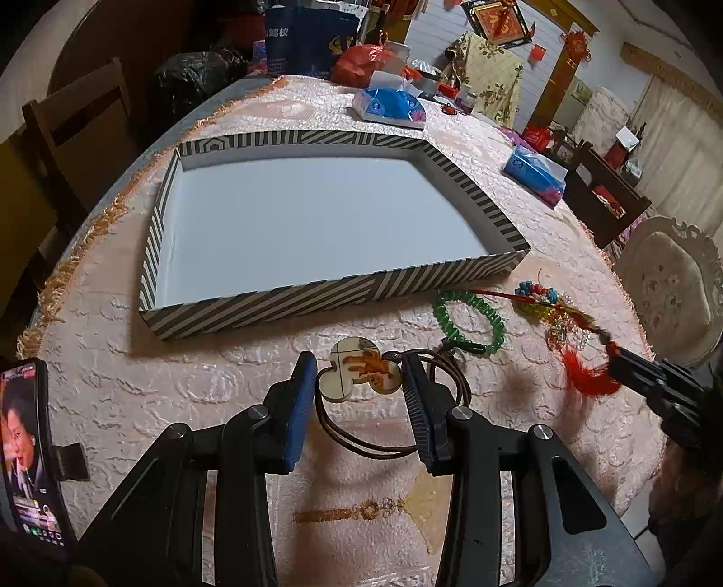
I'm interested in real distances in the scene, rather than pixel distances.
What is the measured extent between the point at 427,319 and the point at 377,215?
0.389 ft

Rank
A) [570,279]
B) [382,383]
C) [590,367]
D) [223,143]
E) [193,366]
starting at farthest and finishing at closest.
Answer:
[570,279]
[223,143]
[590,367]
[193,366]
[382,383]

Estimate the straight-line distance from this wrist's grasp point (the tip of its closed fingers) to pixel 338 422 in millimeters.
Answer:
44

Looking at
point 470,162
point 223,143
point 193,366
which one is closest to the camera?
point 193,366

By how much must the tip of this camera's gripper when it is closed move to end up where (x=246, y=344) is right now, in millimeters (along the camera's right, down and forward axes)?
(-69, -4, 34)

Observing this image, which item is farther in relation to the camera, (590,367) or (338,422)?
(590,367)

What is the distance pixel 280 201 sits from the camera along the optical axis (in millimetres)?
249

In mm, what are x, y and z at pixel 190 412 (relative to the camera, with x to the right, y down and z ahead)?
(-96, 67, 130)

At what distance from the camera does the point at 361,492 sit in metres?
0.126

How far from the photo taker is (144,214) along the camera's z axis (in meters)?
0.209

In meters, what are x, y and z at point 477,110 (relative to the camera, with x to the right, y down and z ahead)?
(1.267, -1.950, 2.253)

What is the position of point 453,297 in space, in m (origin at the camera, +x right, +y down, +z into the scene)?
(0.080, 0.001, 0.224)

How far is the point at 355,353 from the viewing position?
127 mm

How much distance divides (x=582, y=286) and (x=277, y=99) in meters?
0.638

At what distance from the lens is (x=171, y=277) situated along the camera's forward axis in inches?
6.93

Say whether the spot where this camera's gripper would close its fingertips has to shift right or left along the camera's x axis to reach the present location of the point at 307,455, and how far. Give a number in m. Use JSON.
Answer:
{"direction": "left", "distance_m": 0.027}

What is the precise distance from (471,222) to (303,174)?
199mm

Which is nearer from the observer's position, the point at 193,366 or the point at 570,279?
the point at 193,366

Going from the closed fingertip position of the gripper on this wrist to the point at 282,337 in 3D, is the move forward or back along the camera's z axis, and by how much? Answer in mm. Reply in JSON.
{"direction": "forward", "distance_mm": 42}

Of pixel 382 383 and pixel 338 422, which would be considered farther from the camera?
pixel 338 422

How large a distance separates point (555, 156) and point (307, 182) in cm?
346.6

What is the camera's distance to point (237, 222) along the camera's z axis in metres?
0.222

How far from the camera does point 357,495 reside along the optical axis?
12.5cm

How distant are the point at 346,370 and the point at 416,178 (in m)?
0.296

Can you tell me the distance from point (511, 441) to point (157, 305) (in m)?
0.198

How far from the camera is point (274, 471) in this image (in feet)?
0.210

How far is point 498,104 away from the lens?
216.8 centimetres
